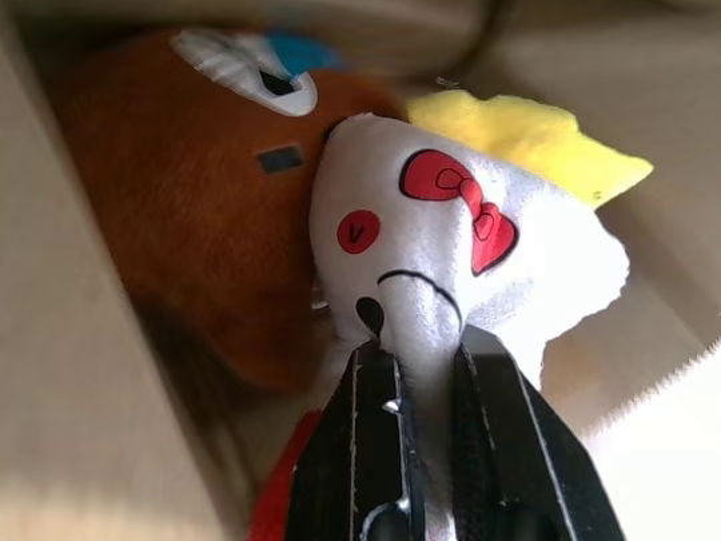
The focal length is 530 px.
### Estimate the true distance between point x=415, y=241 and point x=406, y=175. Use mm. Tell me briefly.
Around 16 millimeters, point to point.

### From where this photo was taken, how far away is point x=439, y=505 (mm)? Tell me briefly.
It's about 82 millimeters away.

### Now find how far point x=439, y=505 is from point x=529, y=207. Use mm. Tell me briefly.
approx 63 millimeters

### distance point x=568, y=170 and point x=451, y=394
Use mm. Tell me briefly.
Somewhere around 83 millimeters.

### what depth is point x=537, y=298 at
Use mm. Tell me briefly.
It's 113 millimeters away.

